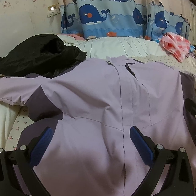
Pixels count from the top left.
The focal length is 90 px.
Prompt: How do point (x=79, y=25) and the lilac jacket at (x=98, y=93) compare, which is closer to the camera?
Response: lilac jacket at (x=98, y=93)

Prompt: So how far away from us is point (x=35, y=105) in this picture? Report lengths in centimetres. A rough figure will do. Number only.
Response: 21

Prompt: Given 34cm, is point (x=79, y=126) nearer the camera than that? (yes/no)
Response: Yes.

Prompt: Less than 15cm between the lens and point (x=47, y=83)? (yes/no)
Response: No.

